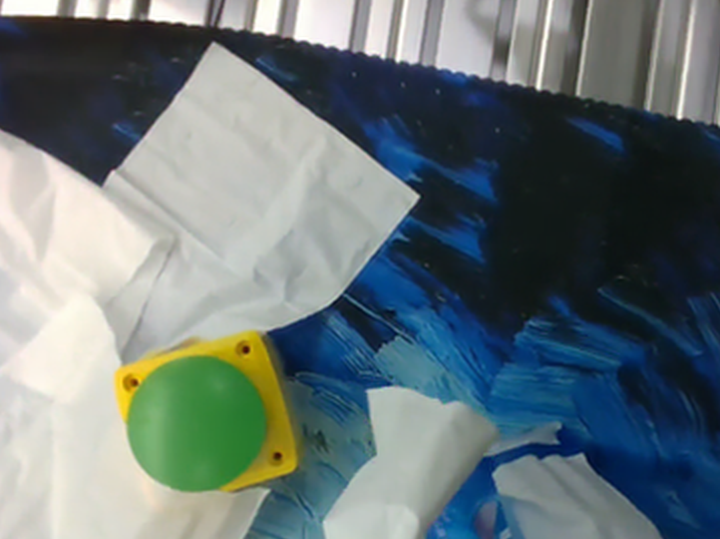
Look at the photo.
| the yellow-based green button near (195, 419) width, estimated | 5.9 cm |
